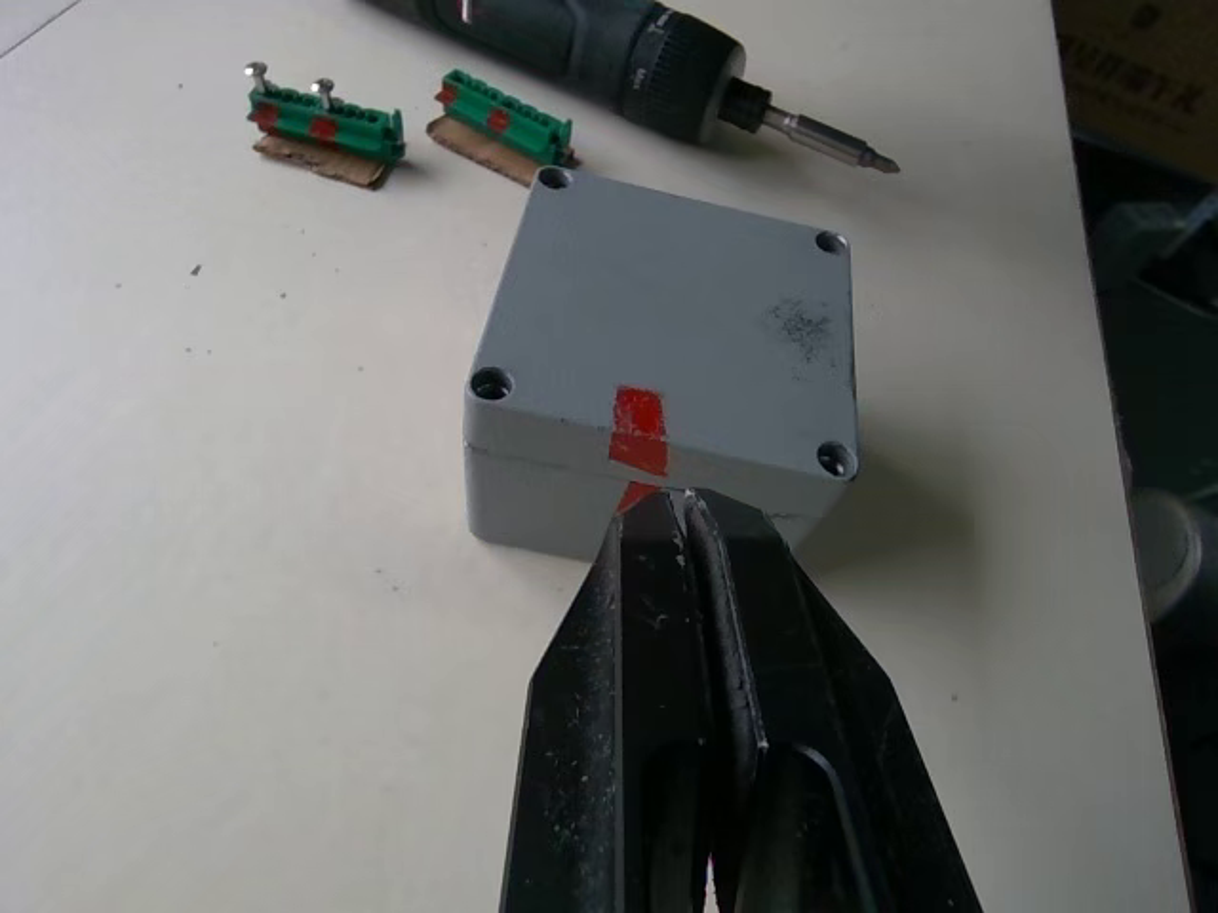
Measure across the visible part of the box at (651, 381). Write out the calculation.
Physical span ≈ 7.5 cm
Opposite edges: (479, 345), (856, 424)
Span in the image = sqrt((856 - 479)^2 + (424 - 345)^2) = 385 px
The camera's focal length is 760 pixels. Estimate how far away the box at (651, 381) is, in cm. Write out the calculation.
Depth = focal length * physical span / span in the image = 760 * 7.5 / 385 = 14.8 cm
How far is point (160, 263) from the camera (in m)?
0.21
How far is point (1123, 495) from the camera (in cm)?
22.6
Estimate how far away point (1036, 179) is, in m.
0.31
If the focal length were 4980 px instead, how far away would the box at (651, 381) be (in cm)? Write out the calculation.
Depth = focal length * physical span / span in the image = 4980 * 7.5 / 385 = 97.0 cm
